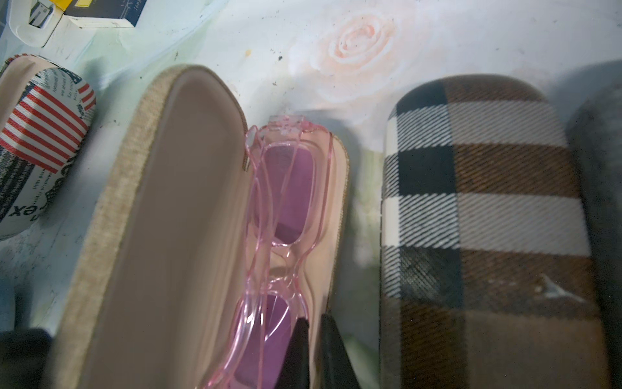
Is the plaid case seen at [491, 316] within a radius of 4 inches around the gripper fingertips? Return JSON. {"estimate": true}
